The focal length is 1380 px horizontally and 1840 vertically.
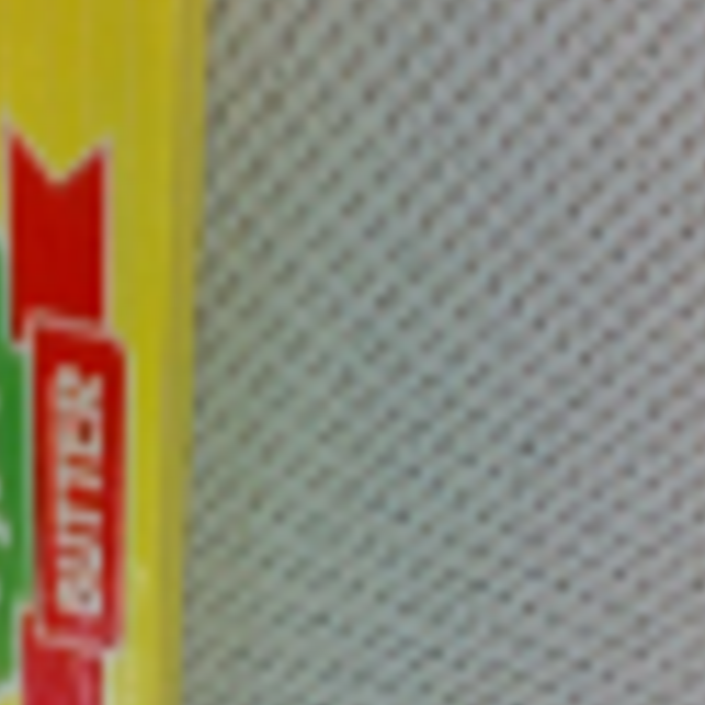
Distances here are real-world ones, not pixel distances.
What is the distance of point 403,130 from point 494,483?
31 millimetres

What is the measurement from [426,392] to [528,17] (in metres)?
0.031

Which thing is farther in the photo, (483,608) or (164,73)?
(483,608)

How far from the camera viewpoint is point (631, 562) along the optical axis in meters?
0.148

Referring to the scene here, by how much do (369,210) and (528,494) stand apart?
1.15 inches

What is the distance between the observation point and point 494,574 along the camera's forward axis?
0.151m

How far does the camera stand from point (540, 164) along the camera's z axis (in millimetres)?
132

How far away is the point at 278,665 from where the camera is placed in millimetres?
158

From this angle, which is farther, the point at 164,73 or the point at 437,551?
the point at 437,551

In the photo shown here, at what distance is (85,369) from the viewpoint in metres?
0.121

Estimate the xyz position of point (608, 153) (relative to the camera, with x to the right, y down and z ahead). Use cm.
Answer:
(2.3, -1.3, 13.1)

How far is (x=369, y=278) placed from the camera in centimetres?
13.9

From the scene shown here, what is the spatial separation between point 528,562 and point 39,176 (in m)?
0.064

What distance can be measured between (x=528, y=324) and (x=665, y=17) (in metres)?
0.025

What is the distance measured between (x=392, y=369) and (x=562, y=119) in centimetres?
2.6

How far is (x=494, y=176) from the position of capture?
0.133 m

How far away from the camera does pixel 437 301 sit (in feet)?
0.458

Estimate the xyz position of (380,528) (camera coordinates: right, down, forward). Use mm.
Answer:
(3, 14, 151)

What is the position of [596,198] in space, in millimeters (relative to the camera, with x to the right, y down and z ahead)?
(22, -10, 133)

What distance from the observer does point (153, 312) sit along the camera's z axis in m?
0.119
